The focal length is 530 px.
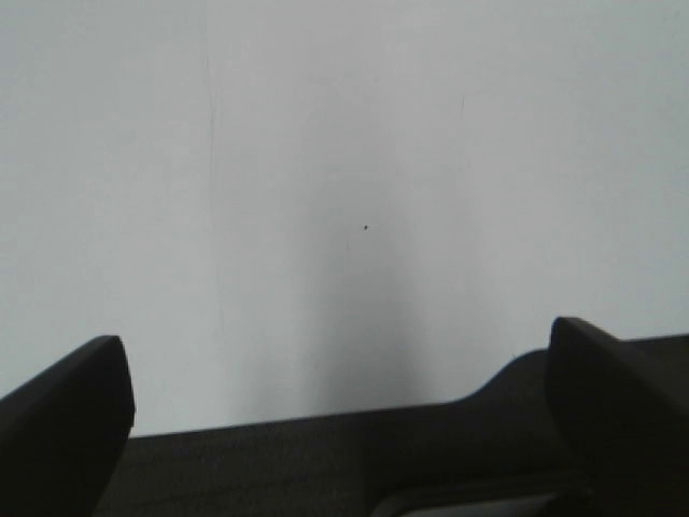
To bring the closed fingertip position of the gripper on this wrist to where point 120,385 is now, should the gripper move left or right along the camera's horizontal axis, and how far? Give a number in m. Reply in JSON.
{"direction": "left", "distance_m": 0.048}

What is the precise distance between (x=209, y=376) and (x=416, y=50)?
25.3cm

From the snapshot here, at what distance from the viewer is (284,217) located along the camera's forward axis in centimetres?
33.6

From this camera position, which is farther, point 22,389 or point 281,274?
point 281,274

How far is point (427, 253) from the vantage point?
1.094 ft

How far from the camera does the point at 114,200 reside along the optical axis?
33.4 cm

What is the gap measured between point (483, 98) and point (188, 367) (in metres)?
0.256

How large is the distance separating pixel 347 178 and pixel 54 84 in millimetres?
201

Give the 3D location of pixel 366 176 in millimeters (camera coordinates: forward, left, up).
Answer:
(345, -16, 38)

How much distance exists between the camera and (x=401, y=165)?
0.348 m

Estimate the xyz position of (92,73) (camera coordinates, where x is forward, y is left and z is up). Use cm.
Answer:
(35.4, 16.5, 10.7)

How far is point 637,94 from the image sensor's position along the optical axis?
1.202 ft

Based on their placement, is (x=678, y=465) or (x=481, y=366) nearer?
(x=678, y=465)

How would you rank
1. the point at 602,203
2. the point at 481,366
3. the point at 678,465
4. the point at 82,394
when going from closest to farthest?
the point at 678,465 < the point at 82,394 < the point at 481,366 < the point at 602,203

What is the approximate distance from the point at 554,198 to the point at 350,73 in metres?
0.159

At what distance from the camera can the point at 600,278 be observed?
1.095 ft

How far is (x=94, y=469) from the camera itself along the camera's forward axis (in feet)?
0.342

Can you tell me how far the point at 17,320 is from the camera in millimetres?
313

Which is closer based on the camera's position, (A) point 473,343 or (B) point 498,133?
(A) point 473,343

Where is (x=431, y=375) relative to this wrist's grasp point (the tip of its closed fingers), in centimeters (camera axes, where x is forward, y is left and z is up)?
(19.2, -5.2, -5.1)

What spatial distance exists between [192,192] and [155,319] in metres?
0.081

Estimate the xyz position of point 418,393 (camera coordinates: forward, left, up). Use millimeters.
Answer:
(310, -44, -92)

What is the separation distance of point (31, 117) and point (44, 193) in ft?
0.174

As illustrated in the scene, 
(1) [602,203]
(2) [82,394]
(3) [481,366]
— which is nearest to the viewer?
(2) [82,394]

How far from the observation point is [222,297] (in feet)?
1.051

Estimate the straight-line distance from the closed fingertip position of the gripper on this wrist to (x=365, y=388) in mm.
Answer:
198

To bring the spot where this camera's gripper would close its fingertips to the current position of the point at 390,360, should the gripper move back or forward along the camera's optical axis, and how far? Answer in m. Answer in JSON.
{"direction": "forward", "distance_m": 0.194}
